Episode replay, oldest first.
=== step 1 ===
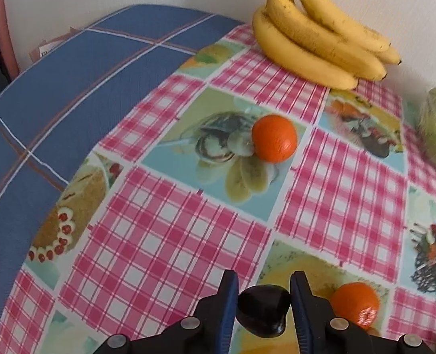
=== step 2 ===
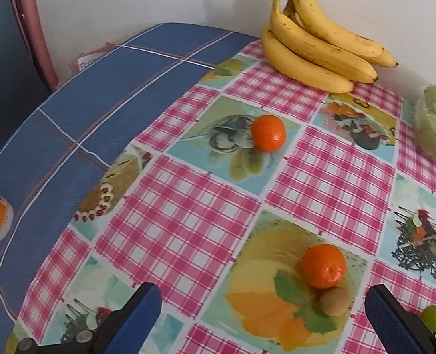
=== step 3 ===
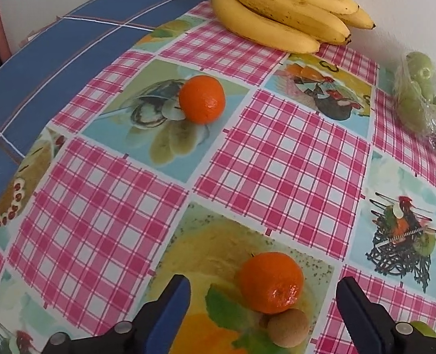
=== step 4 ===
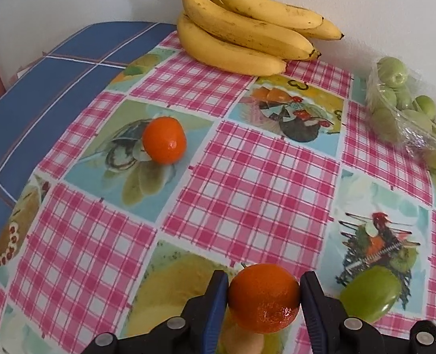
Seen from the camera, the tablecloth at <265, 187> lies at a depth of 0.204 meters.
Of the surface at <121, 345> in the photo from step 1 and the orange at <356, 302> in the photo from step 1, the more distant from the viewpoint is the orange at <356, 302> in the photo from step 1.
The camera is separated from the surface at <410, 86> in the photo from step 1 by 0.296 meters.
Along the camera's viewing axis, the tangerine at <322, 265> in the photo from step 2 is 0.163 meters out.
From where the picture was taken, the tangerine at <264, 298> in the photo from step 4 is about 0.099 meters away.
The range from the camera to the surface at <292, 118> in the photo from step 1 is 0.240 meters.
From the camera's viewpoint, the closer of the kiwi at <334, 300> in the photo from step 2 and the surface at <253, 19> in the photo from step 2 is the kiwi at <334, 300> in the photo from step 2.
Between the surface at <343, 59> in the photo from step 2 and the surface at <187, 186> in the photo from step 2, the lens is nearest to the surface at <187, 186> in the photo from step 2.
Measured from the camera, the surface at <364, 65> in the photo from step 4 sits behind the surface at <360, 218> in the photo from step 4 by 0.113 meters.
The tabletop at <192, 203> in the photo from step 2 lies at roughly 0.234 meters from the camera.
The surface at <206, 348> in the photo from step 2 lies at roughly 0.159 meters from the camera.
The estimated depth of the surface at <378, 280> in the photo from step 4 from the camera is 0.124 meters.
